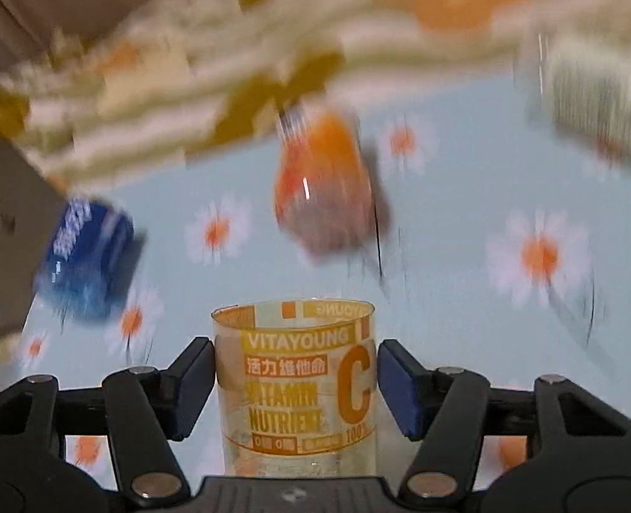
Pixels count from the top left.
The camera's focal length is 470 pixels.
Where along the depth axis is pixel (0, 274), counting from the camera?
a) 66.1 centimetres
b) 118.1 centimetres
a
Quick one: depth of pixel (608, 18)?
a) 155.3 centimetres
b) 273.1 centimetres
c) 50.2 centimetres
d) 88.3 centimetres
c
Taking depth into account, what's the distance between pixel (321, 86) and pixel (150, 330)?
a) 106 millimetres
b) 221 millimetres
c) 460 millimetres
c
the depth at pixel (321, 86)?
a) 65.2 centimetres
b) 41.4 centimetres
a
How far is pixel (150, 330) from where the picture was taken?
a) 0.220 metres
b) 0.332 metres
b
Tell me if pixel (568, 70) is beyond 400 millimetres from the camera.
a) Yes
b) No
b
